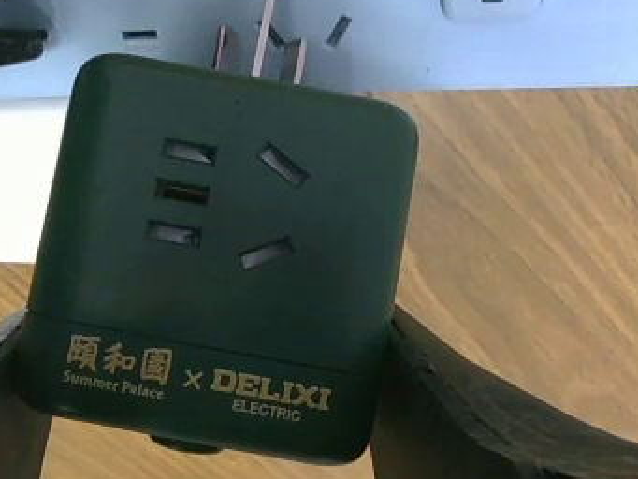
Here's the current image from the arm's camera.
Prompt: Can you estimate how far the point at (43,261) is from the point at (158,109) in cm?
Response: I'd say 2.9 centimetres.

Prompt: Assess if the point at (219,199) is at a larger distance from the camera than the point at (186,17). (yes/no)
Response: no

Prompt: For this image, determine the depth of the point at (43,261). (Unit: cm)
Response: I'd estimate 11.0 centimetres.

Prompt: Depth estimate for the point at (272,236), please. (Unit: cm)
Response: Around 11.2 centimetres.

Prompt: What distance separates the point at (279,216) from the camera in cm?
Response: Roughly 11.2 centimetres.

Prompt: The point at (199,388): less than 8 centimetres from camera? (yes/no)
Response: no

